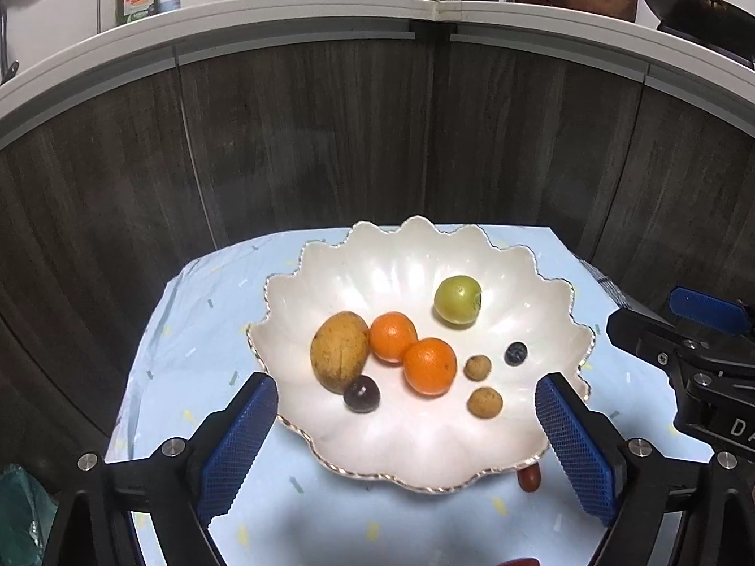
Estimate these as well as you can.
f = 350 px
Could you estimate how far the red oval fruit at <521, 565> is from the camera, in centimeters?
around 16.6 cm
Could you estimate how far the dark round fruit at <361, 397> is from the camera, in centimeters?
around 25.9 cm
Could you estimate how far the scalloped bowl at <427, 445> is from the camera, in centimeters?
around 24.8 cm
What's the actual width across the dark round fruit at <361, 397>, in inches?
around 1.2 in
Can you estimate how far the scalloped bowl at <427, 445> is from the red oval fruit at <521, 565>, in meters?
around 0.121 m
